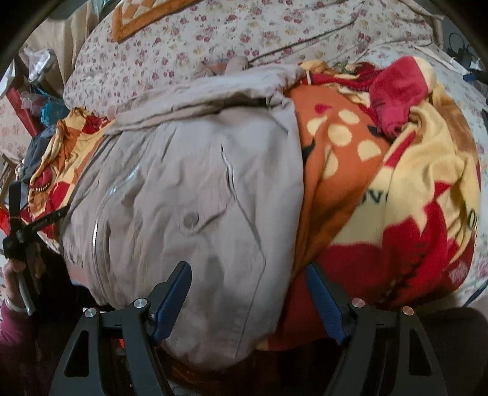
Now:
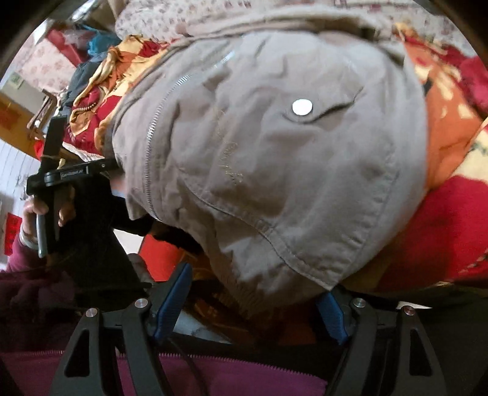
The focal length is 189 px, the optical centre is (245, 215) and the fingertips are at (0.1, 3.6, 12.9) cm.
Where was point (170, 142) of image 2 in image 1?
[108, 253]
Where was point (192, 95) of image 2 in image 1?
[115, 216]
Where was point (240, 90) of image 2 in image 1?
[148, 208]
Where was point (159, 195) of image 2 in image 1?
[111, 292]
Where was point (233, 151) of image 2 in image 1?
[147, 267]
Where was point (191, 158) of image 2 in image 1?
[123, 271]
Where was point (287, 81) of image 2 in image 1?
[182, 190]
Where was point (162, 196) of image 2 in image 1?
[113, 293]
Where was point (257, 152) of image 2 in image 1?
[161, 266]
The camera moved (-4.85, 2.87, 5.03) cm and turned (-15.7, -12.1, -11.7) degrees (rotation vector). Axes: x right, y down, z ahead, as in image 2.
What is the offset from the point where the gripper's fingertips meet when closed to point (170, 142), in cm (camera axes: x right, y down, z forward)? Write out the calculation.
Match in image 1: (108, 253)
Lens distortion: too large to triangulate
Estimated depth ≈ 14.0 cm
Right of the camera ≈ -6.3 cm
Down from the camera ≈ -6.2 cm
Offset = (right, down, depth) - fingertips = (-6.3, -6.2, 14.0) - (0.1, 3.6, 12.9) = (-6.4, -9.8, 1.1) cm
Would closing now pinch that exact spot? no
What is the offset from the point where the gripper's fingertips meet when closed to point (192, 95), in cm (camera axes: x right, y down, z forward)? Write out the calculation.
Match in image 1: (115, 216)
Lens distortion: too large to triangulate
Estimated depth ≈ 13.5 cm
Right of the camera ≈ -4.6 cm
Down from the camera ≈ -10.5 cm
Offset = (right, down, depth) - fingertips = (-4.6, -10.5, 13.5) - (0.1, 3.6, 12.9) = (-4.7, -14.1, 0.6) cm
Would closing now pinch that exact spot? no
